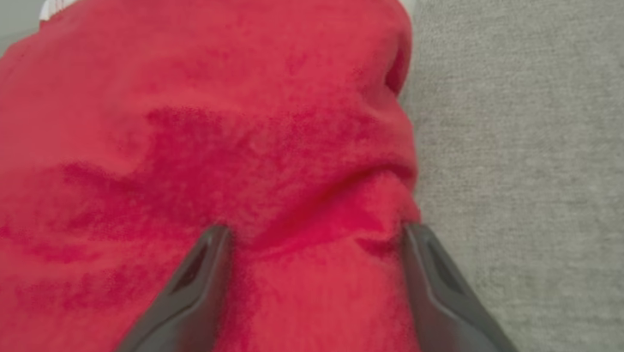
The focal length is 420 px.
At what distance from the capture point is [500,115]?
5.04 inches

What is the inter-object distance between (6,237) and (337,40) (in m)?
0.089

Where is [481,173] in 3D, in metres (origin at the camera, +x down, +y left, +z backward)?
(0.000, -0.046, -0.115)

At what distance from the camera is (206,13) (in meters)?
0.112

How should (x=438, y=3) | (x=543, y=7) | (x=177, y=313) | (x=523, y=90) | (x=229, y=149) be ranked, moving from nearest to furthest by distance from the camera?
(x=177, y=313) < (x=229, y=149) < (x=523, y=90) < (x=543, y=7) < (x=438, y=3)

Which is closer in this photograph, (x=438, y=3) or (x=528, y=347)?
(x=528, y=347)

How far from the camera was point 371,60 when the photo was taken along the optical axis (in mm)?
103

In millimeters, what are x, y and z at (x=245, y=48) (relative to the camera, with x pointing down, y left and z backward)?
(-31, 17, -106)

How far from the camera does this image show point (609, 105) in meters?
0.118

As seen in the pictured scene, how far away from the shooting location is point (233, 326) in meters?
0.088

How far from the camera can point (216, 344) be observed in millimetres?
86

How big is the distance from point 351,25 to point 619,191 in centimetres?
7.6

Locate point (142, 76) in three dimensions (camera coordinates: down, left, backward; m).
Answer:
(-0.024, 0.042, -0.104)

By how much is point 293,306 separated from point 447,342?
0.105 feet

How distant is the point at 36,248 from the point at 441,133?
11.2 cm

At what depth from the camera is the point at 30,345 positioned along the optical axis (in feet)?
0.267

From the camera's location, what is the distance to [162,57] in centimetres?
10.7

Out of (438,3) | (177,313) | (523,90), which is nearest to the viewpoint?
(177,313)

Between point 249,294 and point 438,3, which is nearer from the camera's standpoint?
point 249,294

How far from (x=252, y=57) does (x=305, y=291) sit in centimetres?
5.7

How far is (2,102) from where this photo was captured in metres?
0.114

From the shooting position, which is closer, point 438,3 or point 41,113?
point 41,113

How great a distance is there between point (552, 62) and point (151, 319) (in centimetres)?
13.9
